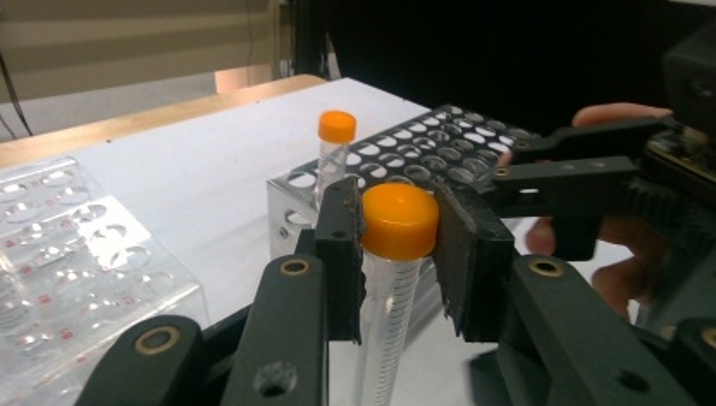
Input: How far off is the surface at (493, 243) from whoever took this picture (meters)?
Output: ~0.074 m
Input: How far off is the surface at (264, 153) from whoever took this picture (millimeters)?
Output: ~419 mm
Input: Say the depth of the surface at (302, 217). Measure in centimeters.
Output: ~24.5 cm
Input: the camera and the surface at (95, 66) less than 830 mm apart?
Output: nope
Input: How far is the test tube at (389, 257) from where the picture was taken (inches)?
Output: ~3.7 in
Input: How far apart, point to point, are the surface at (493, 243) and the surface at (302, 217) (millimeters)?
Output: ~182 mm
